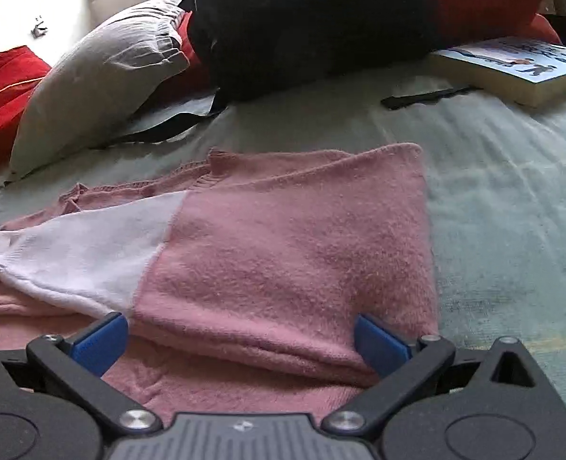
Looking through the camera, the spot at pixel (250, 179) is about 27.1 centimeters away.
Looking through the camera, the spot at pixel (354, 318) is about 15.1 centimeters away.
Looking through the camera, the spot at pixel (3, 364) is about 6.9 centimeters away.
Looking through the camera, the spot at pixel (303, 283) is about 17.2 centimeters away.
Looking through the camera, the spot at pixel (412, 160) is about 22.1 centimeters away.
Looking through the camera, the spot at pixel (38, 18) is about 148.7 centimeters away.
